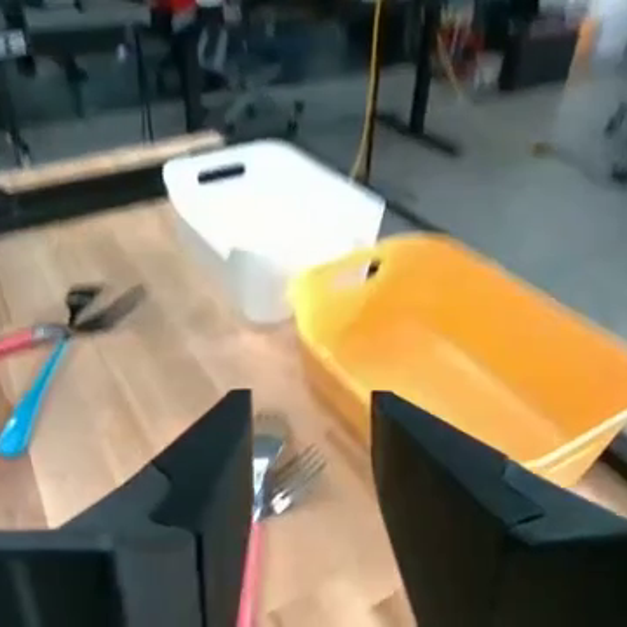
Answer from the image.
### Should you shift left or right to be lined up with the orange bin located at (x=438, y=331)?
Right

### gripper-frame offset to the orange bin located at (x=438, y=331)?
122 mm right, 111 mm down, 308 mm forward

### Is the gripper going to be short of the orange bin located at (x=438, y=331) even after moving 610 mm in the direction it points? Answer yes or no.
No

